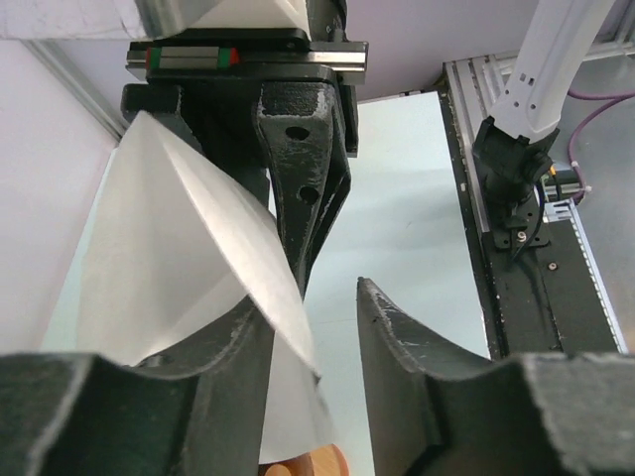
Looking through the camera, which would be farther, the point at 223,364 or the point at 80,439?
the point at 223,364

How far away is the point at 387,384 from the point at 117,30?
0.325 feet

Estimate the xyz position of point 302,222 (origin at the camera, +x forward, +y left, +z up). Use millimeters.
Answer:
(159, 8, 7)

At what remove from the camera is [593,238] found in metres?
0.517

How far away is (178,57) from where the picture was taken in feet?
0.418

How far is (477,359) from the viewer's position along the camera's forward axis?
7.5 cm

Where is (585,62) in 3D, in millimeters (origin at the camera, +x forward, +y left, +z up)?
(669, -462, 310)

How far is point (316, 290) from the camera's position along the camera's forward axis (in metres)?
0.578

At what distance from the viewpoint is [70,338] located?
631 mm

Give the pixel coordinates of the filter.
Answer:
(189, 257)

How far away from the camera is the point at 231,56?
126mm

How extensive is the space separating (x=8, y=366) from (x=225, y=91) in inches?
4.58

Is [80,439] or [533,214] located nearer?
[80,439]

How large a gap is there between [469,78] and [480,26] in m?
0.087

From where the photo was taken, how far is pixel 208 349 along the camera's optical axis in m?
0.083

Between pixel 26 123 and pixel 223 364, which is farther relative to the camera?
pixel 26 123

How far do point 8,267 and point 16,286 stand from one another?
0.033 metres

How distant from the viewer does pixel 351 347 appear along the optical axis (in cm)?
52.3
